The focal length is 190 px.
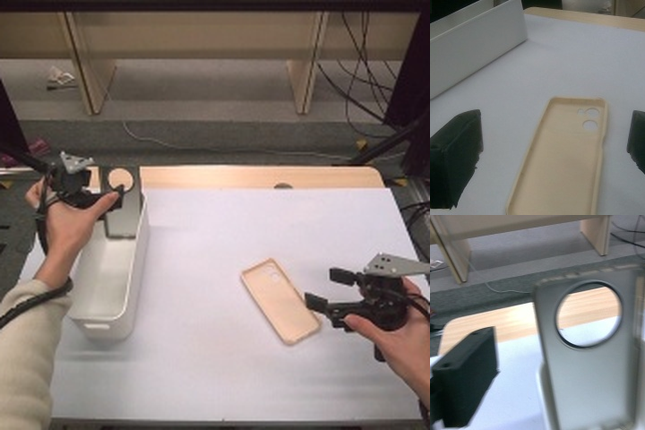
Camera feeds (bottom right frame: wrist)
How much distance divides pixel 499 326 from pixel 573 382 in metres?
0.224

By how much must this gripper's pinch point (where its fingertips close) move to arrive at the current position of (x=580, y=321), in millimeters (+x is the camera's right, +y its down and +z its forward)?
(52, -9, 213)

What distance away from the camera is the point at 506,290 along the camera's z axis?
4.855ft

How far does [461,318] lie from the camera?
375 mm

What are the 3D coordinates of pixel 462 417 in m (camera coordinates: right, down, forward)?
(-0.025, 0.033, 0.069)

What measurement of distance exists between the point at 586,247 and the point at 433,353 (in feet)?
4.900

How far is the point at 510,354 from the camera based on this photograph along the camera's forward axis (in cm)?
27.8

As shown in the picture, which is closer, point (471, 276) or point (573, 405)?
point (573, 405)

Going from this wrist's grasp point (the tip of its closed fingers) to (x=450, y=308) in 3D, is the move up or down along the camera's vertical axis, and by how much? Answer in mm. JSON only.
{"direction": "up", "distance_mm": 104}

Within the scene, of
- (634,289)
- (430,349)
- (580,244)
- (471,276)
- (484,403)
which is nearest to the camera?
(634,289)

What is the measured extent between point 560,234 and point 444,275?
1.191 m

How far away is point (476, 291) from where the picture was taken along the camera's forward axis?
1.515 meters

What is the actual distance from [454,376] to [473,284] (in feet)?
5.327

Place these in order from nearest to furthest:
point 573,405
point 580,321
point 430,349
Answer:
point 573,405 < point 580,321 < point 430,349

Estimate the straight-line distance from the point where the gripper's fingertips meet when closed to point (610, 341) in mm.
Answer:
43

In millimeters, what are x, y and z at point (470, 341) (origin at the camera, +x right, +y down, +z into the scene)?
(-28, 8, 84)

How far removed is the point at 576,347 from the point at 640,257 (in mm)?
1744

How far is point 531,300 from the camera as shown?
1.365 meters

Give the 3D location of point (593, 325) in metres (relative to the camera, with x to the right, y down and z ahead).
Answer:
(0.086, 0.005, 0.289)

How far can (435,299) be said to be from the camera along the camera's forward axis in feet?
4.961

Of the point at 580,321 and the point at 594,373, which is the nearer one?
the point at 594,373

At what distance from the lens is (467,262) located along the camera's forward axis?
5.710ft

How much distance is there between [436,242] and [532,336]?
1.383 m

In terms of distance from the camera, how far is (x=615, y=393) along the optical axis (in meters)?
0.152

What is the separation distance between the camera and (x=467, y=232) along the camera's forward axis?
1.364m

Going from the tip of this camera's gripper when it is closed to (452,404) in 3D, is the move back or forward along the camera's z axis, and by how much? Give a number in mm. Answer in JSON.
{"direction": "back", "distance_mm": 44}

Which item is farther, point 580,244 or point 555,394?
point 580,244
